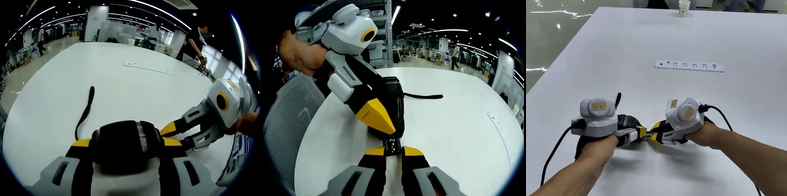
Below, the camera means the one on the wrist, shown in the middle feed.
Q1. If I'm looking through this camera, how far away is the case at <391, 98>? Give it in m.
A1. 0.108 m

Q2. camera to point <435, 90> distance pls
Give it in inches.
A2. 11.0 in

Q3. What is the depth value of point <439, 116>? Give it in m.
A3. 0.184 m

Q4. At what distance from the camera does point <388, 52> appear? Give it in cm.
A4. 82.5 cm

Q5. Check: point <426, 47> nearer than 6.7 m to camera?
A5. yes

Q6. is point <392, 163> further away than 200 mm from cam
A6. no

